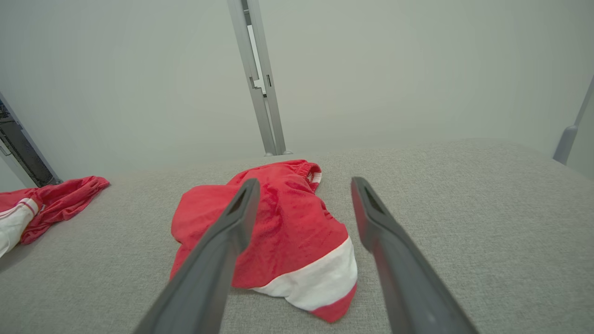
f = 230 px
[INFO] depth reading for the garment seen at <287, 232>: 20.5 cm
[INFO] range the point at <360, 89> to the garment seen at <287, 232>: 60.4 cm
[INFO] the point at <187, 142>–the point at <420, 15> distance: 82.7 cm
